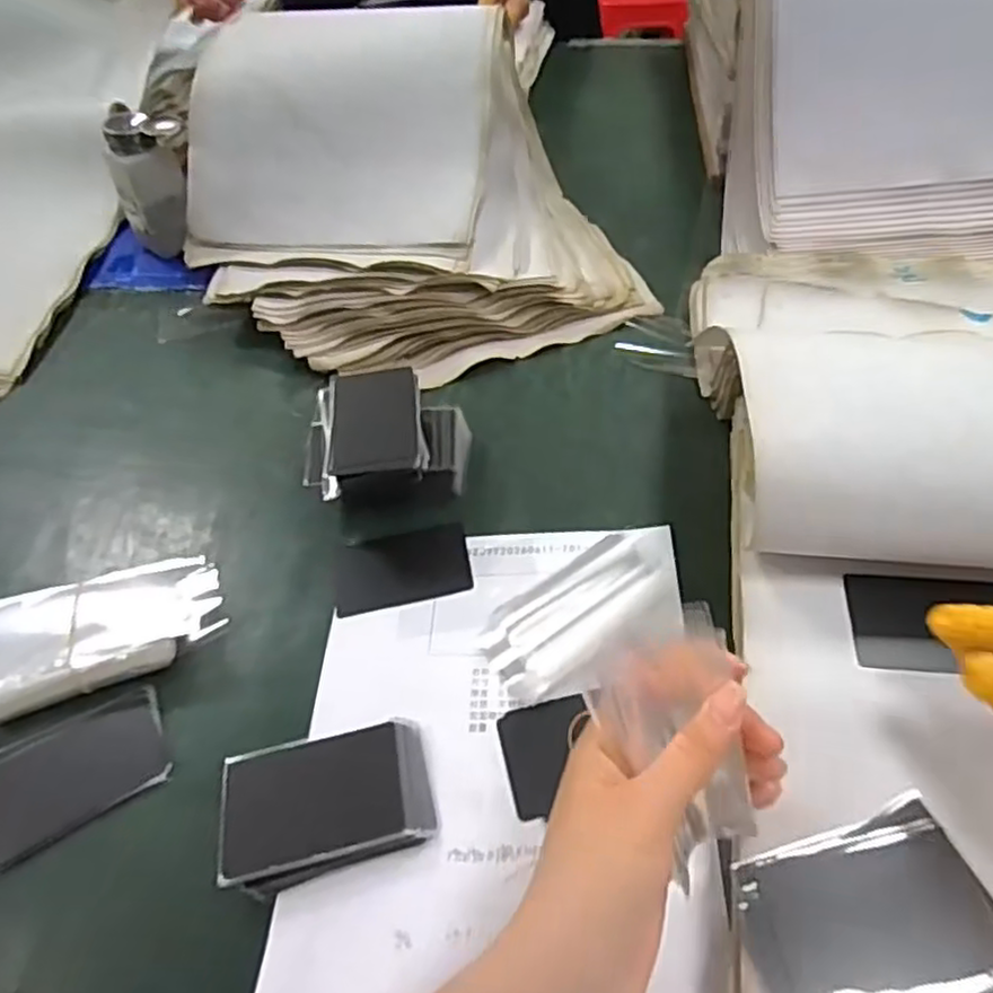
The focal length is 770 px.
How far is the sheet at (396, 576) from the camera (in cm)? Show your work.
Opposite edges: (335, 585), (469, 557)
Physical size ≈ 8.7 cm
Apparent size = √((469 - 335)² + (585 - 557)²) = 137 px
Distance = focal length × physical size / apparent size = 770 × 8.7 / 137 = 48.9 cm
